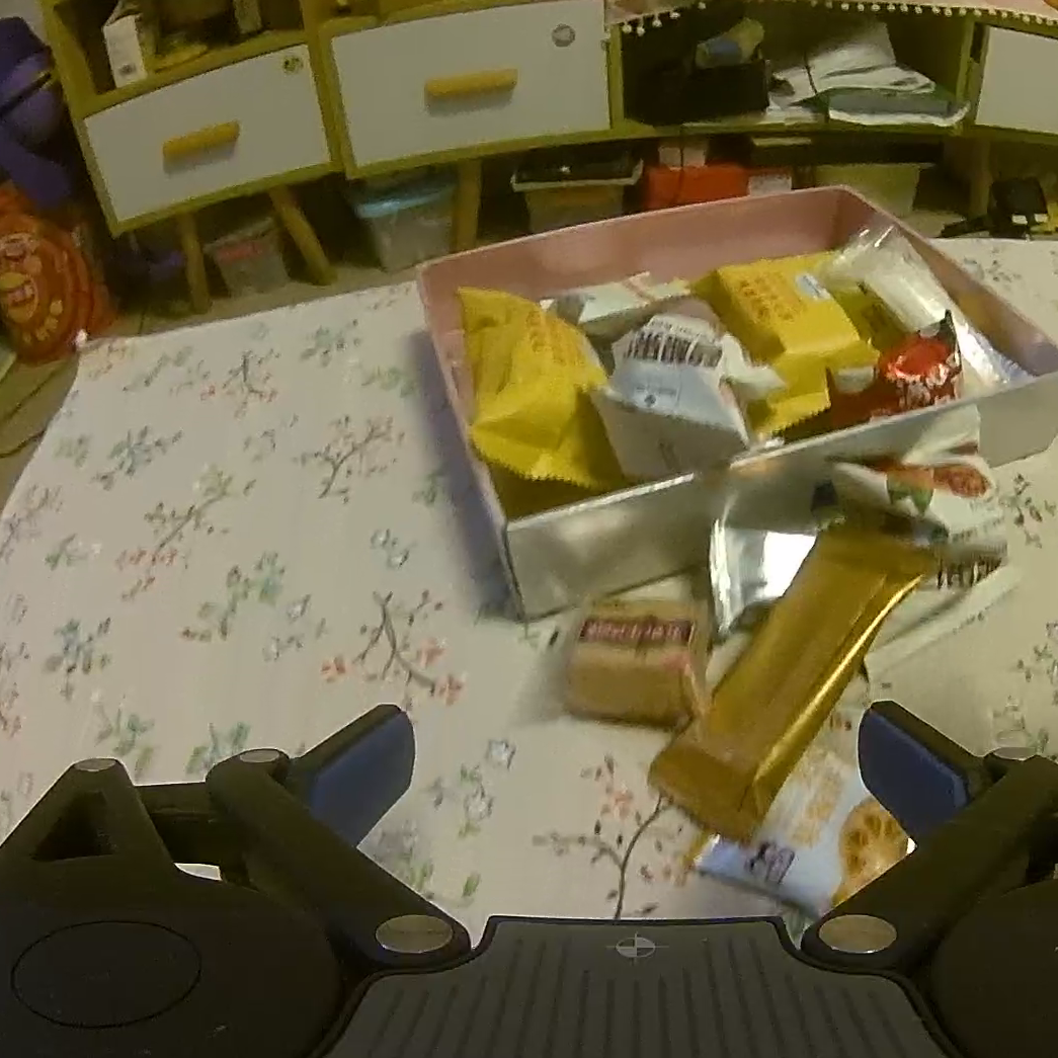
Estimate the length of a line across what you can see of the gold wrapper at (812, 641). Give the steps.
Actual size ~ 10.7 cm
Edges: (691, 815), (887, 535)
Size in the image = sqrt((887 - 691)**2 + (815 - 535)**2) = 342 px
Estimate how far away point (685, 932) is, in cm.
6.1
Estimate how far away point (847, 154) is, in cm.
105.8
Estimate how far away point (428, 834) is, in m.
0.21
